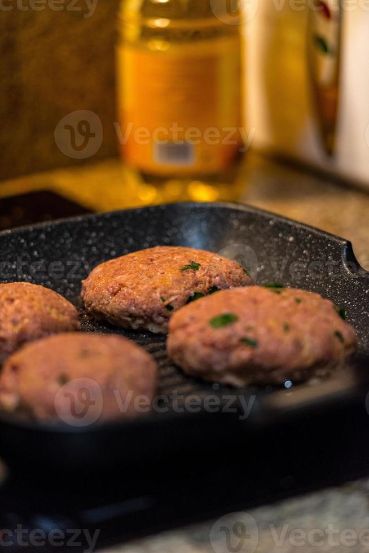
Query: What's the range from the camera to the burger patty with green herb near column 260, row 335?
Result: approx. 66.2cm
